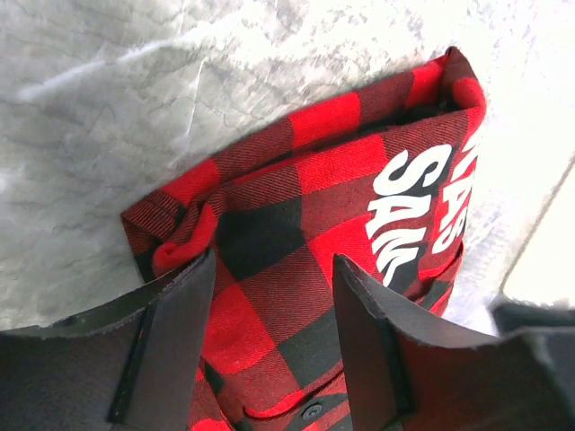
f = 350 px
**Question:** With the dark button near (314, 409) as the fixed target, is the plaid shirt near (362, 175) moved down or up in the image?
**Answer:** Down

**Question:** is the plaid shirt near (362, 175) sitting to the right of the fingers? Return a boolean.
**Answer:** True

**Question:** Gripper needs to line up with the dark button near (314, 409). Right or left?
**Answer:** Right

